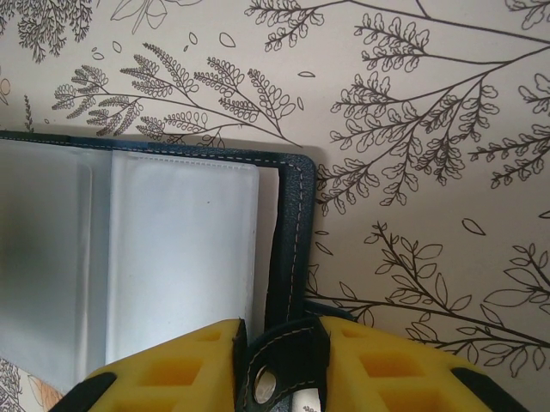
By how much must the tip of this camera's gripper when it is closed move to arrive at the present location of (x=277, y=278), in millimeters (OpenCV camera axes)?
(-1, -15, 3)

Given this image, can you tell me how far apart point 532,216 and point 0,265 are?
0.651 ft

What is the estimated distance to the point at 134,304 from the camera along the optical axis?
0.118 meters

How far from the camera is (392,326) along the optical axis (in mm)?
88

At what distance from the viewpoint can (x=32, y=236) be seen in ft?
0.450

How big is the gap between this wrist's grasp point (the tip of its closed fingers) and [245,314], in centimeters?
1.3

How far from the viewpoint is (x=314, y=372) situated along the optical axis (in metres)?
0.093

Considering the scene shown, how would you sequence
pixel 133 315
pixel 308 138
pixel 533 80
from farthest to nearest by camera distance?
1. pixel 133 315
2. pixel 308 138
3. pixel 533 80

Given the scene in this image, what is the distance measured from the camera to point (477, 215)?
0.258 feet

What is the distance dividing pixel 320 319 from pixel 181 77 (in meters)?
0.087

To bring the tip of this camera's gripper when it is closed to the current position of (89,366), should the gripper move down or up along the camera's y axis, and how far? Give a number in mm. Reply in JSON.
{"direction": "down", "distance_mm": 27}

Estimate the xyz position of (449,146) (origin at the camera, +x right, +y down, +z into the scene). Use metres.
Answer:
(0.041, -0.014, 0.080)

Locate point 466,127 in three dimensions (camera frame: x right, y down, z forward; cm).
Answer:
(4.4, -1.8, 7.8)

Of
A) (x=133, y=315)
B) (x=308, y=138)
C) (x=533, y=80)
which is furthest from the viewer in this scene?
(x=133, y=315)

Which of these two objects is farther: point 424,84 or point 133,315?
point 133,315

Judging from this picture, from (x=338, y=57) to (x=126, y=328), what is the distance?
0.114 metres

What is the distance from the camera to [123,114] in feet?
0.402

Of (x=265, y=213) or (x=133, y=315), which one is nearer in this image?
(x=265, y=213)

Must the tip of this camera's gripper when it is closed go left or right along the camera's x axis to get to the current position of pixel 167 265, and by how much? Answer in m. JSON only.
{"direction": "left", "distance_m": 0.037}

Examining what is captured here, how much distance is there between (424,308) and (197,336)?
57mm

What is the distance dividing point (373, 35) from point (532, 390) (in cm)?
9.3

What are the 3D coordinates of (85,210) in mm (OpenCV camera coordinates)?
(-71, 2, 123)

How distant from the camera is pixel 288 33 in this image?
95 millimetres

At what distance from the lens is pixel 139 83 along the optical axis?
0.389ft

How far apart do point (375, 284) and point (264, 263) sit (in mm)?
31

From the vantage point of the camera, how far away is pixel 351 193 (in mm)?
90
